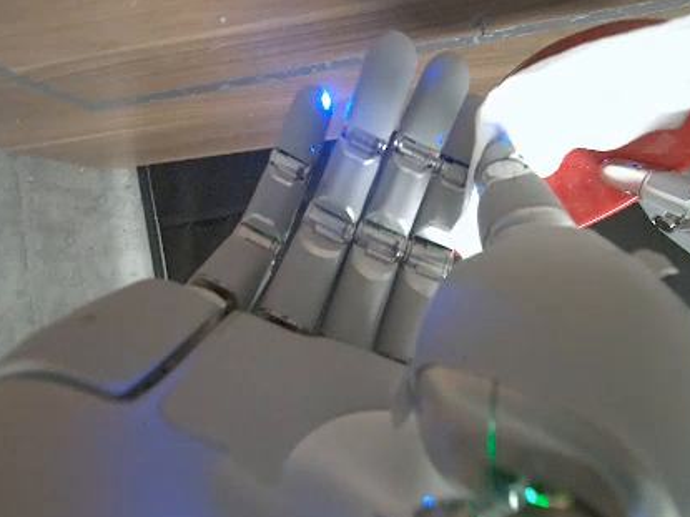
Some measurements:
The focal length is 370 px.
**Question:** If I'm looking through this camera, how far away is pixel <286, 100>?
A: 138.4 centimetres
B: 94.3 centimetres
C: 43.8 centimetres
D: 64.3 centimetres
**Answer:** C

**Question:** Range to pixel <75, 260>?
A: 63.0 centimetres
B: 33.7 centimetres
**Answer:** A

**Question:** Say which is nearer to the lens: pixel <90, 258> or pixel <168, 35>.
A: pixel <168, 35>
B: pixel <90, 258>
**Answer:** A

**Question:** How far from the camera would you say pixel <80, 54> is?
A: 3.5 centimetres
B: 15.0 centimetres
C: 7.2 centimetres
D: 31.2 centimetres
**Answer:** D

**Question:** Tell me how far into the scene pixel <346, 20> sits, measured from the camera.
A: 28.4 centimetres
B: 19.5 centimetres
**Answer:** A

**Question:** Between pixel <168, 35> and pixel <346, 20>, what's the distance?
A: 6.7 centimetres
B: 1.6 centimetres
C: 3.2 centimetres
D: 13.7 centimetres
**Answer:** D

**Question:** What's the distance from my viewpoint to pixel <162, 22>?
A: 27.4 centimetres
B: 15.7 centimetres
**Answer:** A

